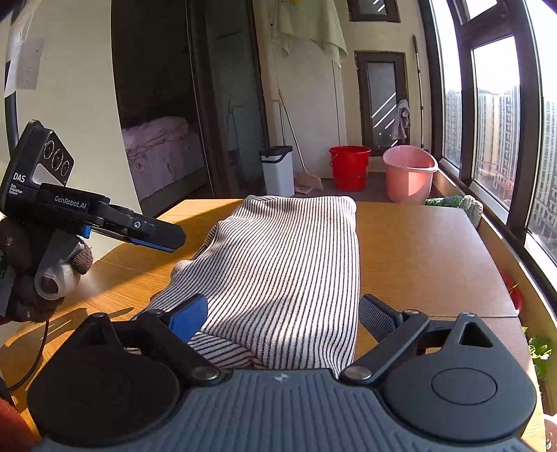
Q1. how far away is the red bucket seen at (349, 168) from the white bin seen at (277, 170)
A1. 56 centimetres

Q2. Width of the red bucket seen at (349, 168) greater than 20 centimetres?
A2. yes

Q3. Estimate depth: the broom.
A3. 212 centimetres

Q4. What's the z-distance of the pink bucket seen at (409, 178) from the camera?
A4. 157 centimetres

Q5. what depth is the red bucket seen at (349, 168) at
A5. 193 centimetres

